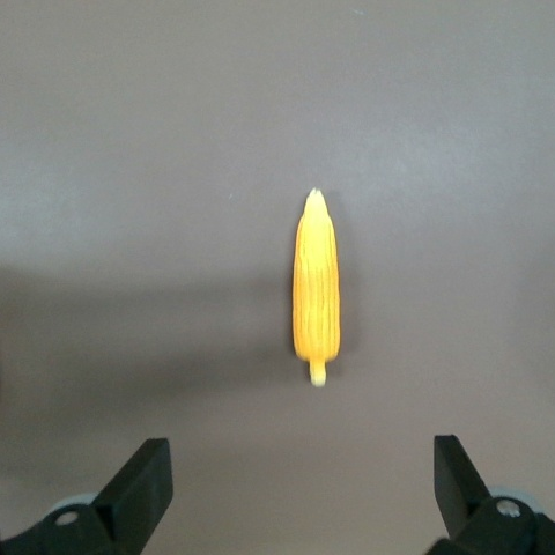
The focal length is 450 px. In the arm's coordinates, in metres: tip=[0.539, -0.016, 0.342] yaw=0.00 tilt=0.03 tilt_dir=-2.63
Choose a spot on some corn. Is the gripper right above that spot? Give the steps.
Corn: pixel (316, 290)
Spot straight below the gripper: (327, 299)
Error right in the picture ≈ -0.011 m
Error up in the picture ≈ 0.009 m
Picture right, in the arm's axes = (cos(yaw), sin(yaw)) = (cos(0.00), sin(0.00)) = (1.000, 0.000)
Picture up, in the arm's axes = (-sin(yaw), cos(yaw)) = (0.000, 1.000)
Move = error right × picture right + error up × picture up = -0.011 × (1.000, 0.000) + 0.009 × (0.000, 1.000) = (-0.011, 0.009) m
New position = tip + move = (0.539, -0.016) + (-0.011, 0.009) = (0.528, -0.007) m
Distance to move = √((-0.011)² + 0.009²) = 0.014 m
Lined up (within 0.02 m)? 0.014 < 0.02, so yes
